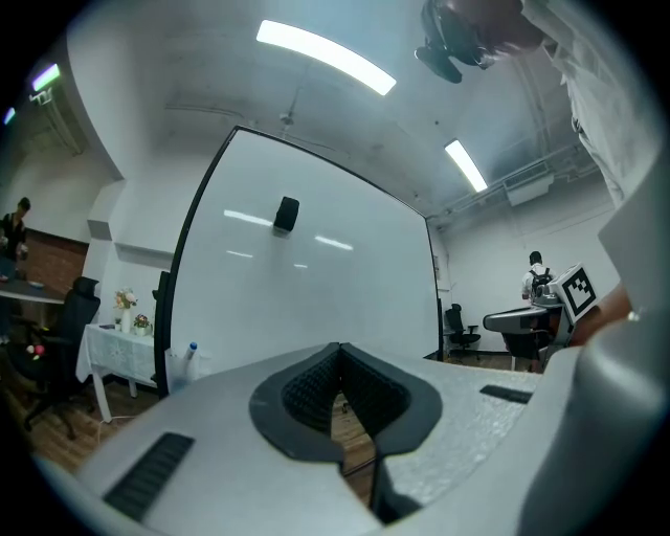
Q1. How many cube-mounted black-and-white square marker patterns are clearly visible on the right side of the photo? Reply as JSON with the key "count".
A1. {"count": 1}

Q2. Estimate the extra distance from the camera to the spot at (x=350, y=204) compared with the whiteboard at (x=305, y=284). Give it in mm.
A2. 175 mm behind.

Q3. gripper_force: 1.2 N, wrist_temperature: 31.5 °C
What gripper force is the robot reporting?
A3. 1.2 N

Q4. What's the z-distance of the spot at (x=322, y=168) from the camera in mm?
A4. That's 608 mm.

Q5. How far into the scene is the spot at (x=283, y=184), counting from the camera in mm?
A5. Close to 495 mm.

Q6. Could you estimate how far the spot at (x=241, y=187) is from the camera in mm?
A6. About 416 mm from the camera.

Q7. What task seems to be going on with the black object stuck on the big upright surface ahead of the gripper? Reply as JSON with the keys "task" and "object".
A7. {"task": "wiping or erasing the whiteboard, or picking up the eraser", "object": "black block that looks like an eraser"}

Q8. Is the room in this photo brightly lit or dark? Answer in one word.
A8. Bright

